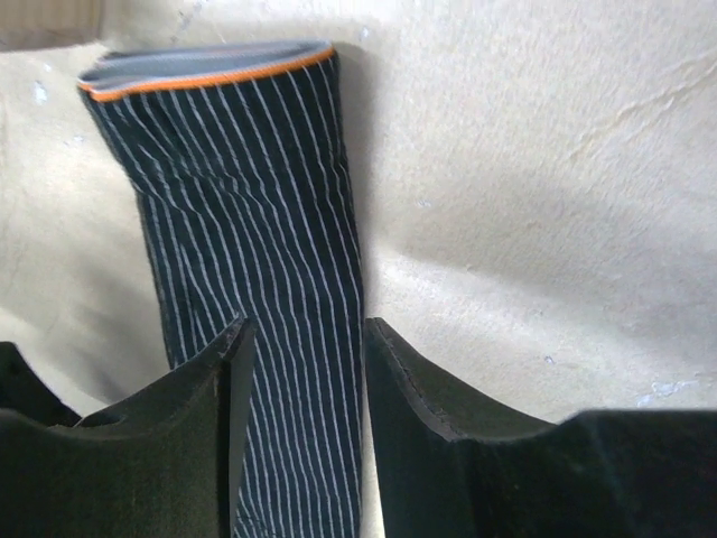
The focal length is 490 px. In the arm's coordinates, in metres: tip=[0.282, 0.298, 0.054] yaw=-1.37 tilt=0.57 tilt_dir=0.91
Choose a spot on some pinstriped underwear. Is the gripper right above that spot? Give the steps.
Pinstriped underwear: pixel (216, 118)
Where the gripper would land: (344, 280)
Gap right in the image ≈ -0.034 m
Gap up in the image ≈ 0.059 m
Image right, in the arm's axes = (cos(yaw), sin(yaw)) = (cos(-1.37), sin(-1.37)) = (0.199, -0.980)
Image up, in the arm's axes = (-sin(yaw), cos(yaw)) = (0.980, 0.199)
Move = gap right × image right + gap up × image up = -0.034 × (0.199, -0.980) + 0.059 × (0.980, 0.199) = (0.051, 0.045) m
Target = tip + move = (0.282, 0.298) + (0.051, 0.045) = (0.333, 0.343) m
Length of the move = √(0.051² + 0.045²) = 0.068 m
Lined up (within 0.02 m)? 0.068 ≥ 0.02, so no
